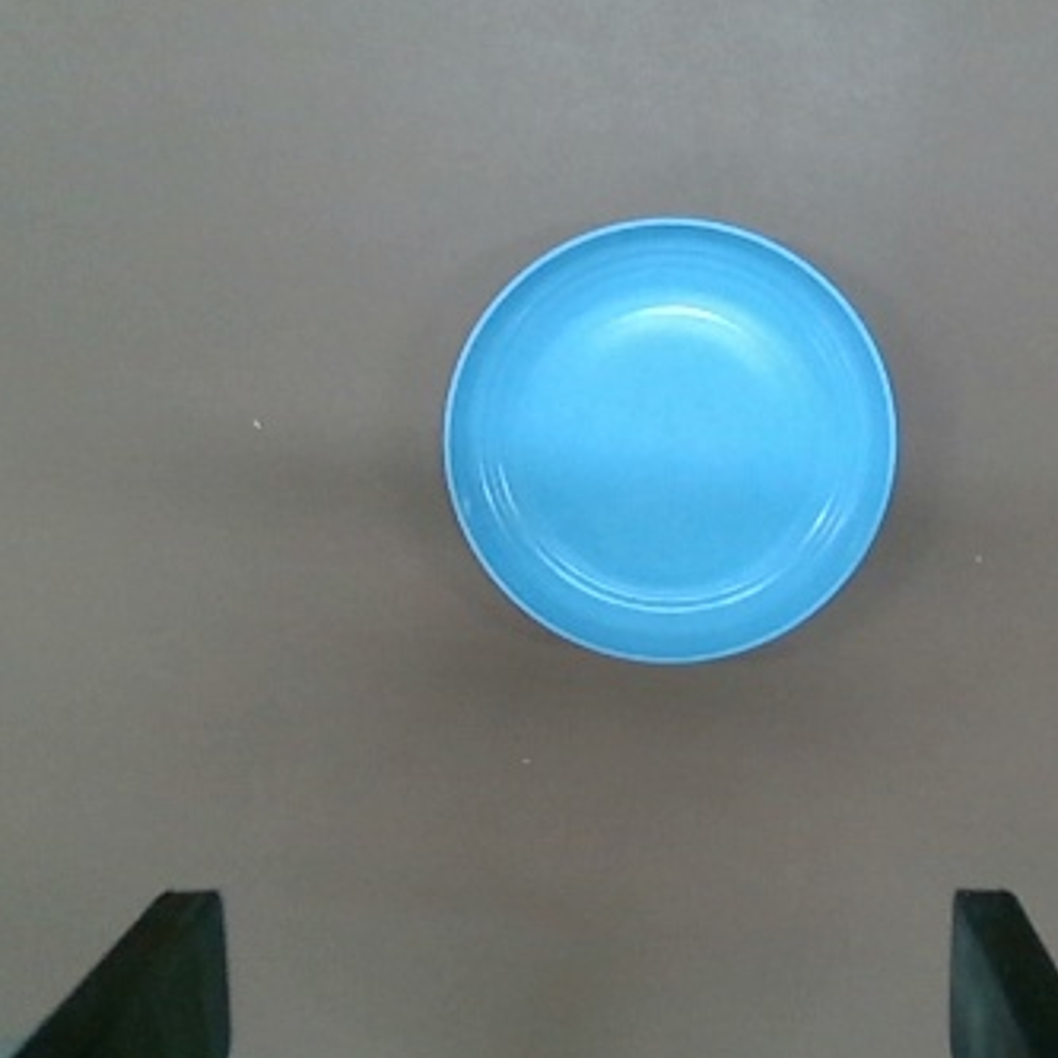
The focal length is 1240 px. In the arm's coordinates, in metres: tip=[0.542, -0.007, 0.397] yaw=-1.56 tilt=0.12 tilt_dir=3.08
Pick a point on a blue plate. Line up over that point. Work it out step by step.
Blue plate: at (671, 398)
Where the gripper would land: (655, 404)
Gap right in the picture ≈ 0.007 m
Gap up in the picture ≈ 0.002 m
Picture right, in the arm's axes = (cos(yaw), sin(yaw)) = (cos(-1.56), sin(-1.56)) = (0.011, -1.000)
Picture up, in the arm's axes = (-sin(yaw), cos(yaw)) = (1.000, 0.011)
Move = gap right · picture right + gap up · picture up = 0.007 · (0.011, -1.000) + 0.002 · (1.000, 0.011) = (0.002, -0.007) m
Target = tip + move = (0.542, -0.007) + (0.002, -0.007) = (0.544, -0.014) m
Length of the move = √(0.002² + (-0.007)²) = 0.007 m
Lined up before moving (within 0.02 m)? 0.007 < 0.02, so yes
